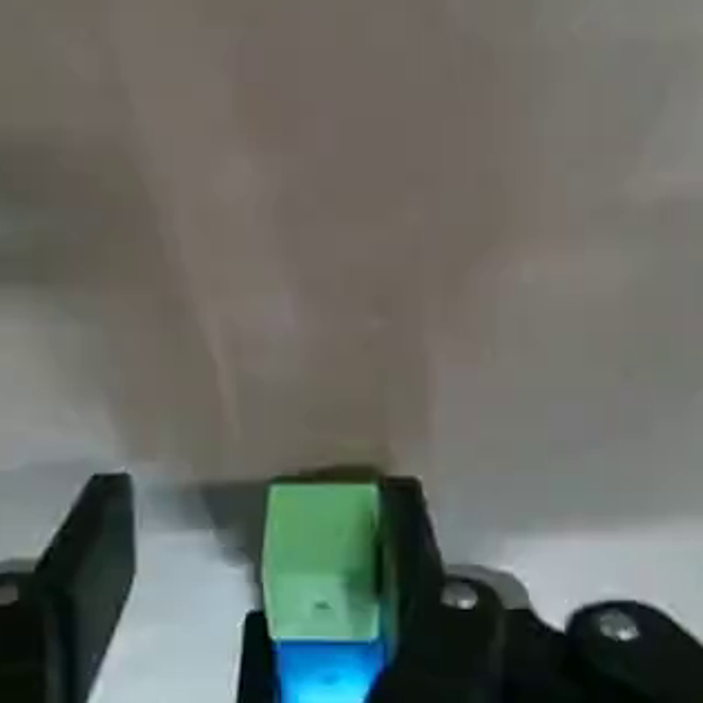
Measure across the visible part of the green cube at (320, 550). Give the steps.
Real span ≈ 2.5 cm
Endpoints: (320, 485), (320, 639)
Apparent span = 639 - 485 = 154 px
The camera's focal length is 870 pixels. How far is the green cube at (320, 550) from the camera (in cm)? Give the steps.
Distance from the camera = focal length * real span / apparent span = 870 * 2.5 / 154 = 14.1 cm
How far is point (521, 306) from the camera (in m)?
0.140
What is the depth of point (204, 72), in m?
0.125
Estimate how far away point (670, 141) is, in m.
0.126
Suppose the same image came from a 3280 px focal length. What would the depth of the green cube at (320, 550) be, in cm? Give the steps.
Distance from the camera = focal length * real span / apparent span = 3280 * 2.5 / 154 = 53.2 cm
